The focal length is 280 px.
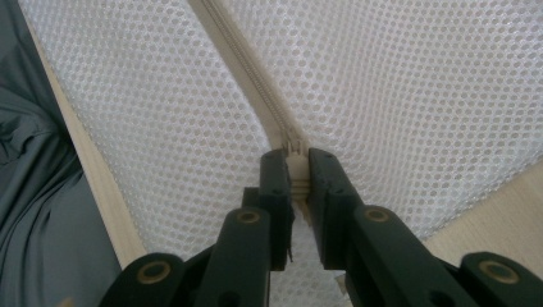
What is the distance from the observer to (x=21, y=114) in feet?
0.818

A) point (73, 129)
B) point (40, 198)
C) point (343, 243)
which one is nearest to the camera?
point (343, 243)

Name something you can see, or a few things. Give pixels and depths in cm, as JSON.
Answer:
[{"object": "zipper tape", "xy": [247, 70], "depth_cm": 10.6}, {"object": "grey trouser leg", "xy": [39, 192], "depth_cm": 24.3}]

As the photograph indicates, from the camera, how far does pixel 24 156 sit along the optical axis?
24.6 cm

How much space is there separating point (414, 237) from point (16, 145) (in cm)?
32.4

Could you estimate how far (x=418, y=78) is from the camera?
0.125 metres

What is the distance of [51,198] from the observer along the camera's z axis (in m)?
0.241

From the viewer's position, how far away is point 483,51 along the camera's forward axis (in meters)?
0.135

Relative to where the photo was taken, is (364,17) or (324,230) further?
(364,17)

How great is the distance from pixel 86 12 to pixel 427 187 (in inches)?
6.64

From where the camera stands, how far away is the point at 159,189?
0.101 m

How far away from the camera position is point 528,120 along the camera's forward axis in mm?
115

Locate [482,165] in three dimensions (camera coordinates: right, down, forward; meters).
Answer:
(0.099, 0.005, 0.129)

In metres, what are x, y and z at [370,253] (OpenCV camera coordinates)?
(0.022, 0.022, 0.060)

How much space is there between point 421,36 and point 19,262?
0.304m

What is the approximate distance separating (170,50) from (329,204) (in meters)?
0.079

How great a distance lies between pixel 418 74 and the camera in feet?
0.415

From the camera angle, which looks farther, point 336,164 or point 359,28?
point 359,28
